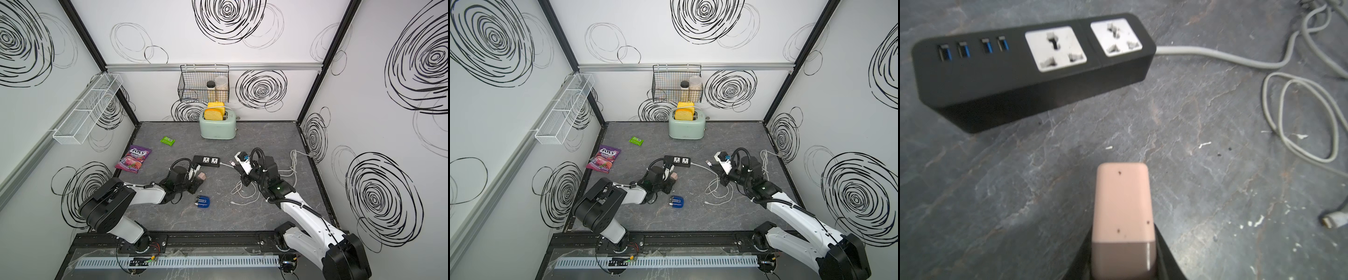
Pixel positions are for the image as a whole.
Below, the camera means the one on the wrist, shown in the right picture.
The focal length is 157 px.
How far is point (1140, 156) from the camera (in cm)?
13.1
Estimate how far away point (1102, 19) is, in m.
0.133
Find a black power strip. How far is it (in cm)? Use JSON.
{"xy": [1032, 65], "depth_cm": 10.4}
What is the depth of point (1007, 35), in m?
0.107
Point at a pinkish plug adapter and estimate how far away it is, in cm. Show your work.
Position in the image: (1121, 201)
Opposite edges: (1093, 221), (1153, 221)
Apparent span = 1153 − 1093 = 60 px
True span ≈ 2.6 cm
Depth = focal length × true span ÷ apparent span = 157 × 2.6 ÷ 60 = 6.8 cm
